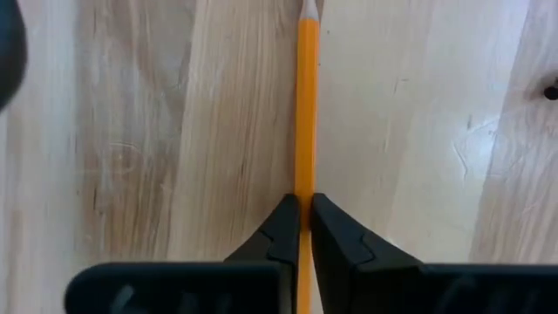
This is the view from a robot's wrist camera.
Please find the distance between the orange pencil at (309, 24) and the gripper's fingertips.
Approximately 6.5 centimetres.
